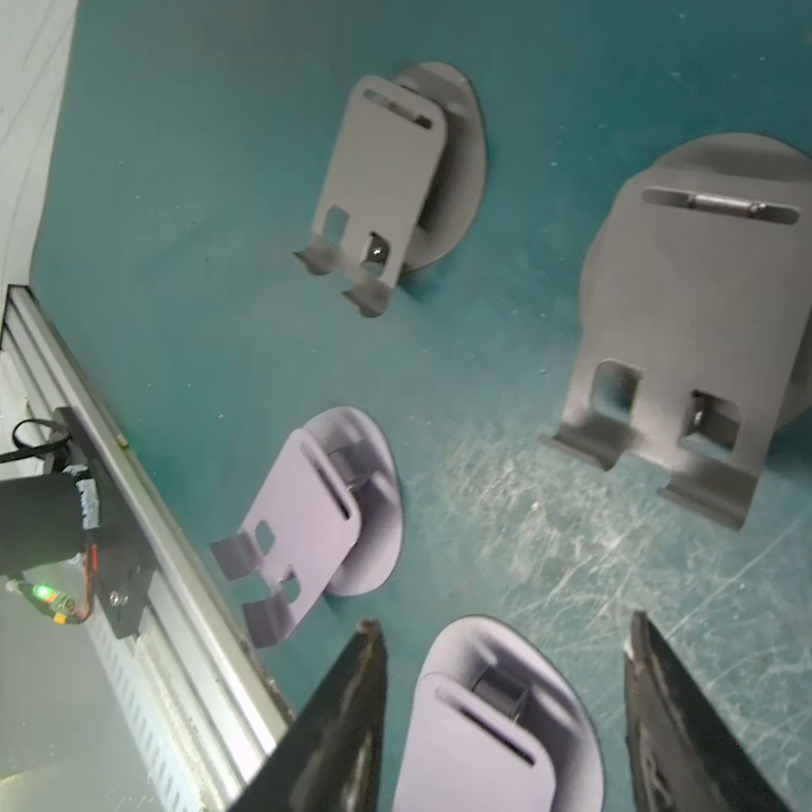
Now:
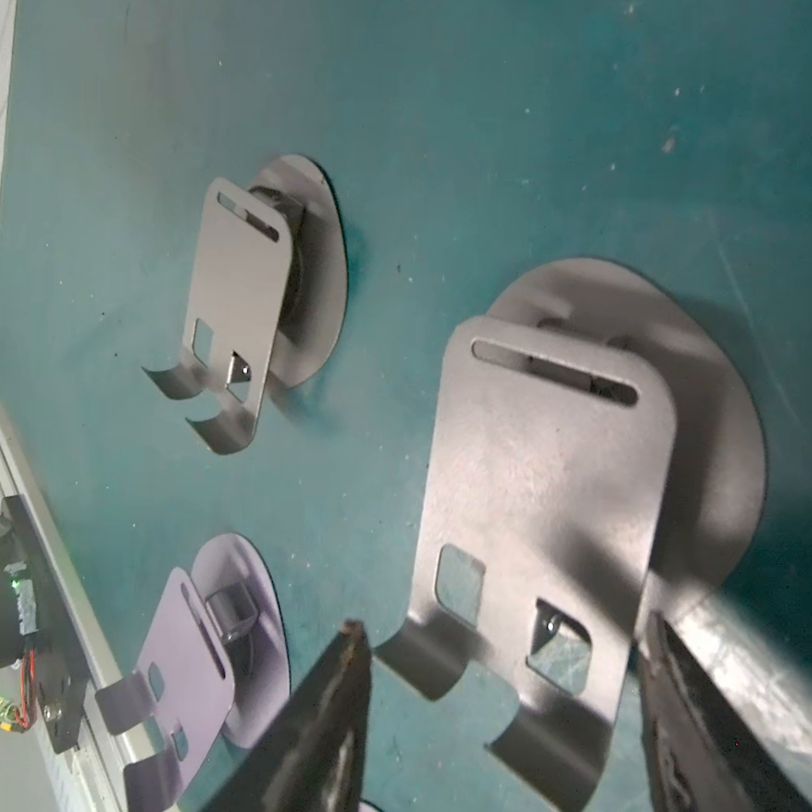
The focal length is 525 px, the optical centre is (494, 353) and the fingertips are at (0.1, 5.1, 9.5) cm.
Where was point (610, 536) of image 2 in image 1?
[764, 331]
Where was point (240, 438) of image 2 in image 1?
[376, 306]
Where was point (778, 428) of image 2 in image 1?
out of view
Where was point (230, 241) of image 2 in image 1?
[376, 133]
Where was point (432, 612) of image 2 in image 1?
[587, 417]
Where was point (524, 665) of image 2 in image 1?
[676, 445]
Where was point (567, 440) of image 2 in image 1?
[728, 260]
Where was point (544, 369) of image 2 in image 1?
[708, 206]
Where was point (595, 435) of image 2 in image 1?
[756, 253]
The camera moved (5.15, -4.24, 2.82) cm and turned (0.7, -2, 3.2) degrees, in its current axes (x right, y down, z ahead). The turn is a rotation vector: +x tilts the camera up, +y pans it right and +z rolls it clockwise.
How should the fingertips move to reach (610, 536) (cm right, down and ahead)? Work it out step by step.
Same point in image 1: (764, 331)
Lens distortion: small
With the camera's turn undone = (764, 331) rotated by (-0.7, 2, -3.2) degrees = (786, 321)
Parallax in y = 321 - 536 = -215 px
Pixels from centre = 321 - 353 = -32 px
Depth = (focal length * move down - pixels from centre * move ahead) / parallax = (525 * (-4.24) - (-32) * 2.82) / (-215) = (-2226 - (-90.24)) / (-215) = -2135.76 / (-215) = 9.9 cm
Right of the camera ≈ 2.2 cm
Down from the camera ≈ 3.2 cm
Offset = (right, down, depth) - fingertips = (2.2, 3.2, 9.9) - (0.1, 5.1, 9.5) = (2.1, -1.9, 0.4) cm
Would the fingertips close on that exact spot? maybe
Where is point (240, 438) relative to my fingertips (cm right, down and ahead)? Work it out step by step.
Same point in image 1: (376, 306)
Lens distortion: small
With the camera's turn undone = (376, 306) rotated by (-0.7, 2, -3.2) degrees = (393, 319)
Parallax in x = 393 - 240 = 153 px
Pixels from centre = 393 - 494 = -101 px
Depth = (focal length * move right - pixels from centre * move ahead) / parallax = (525 * 5.15 - (-101) * 2.82) / 153 = (2703.75 - (-284.82)) / 153 = 2988.57 / 153 = 19.5 cm
Right of the camera ≈ -9.5 cm
Down from the camera ≈ 3.0 cm
Offset = (right, down, depth) - fingertips = (-9.5, 3.0, 19.5) - (0.1, 5.1, 9.5) = (-9.6, -2.1, 10.0) cm
Would the fingertips close on that exact spot? no
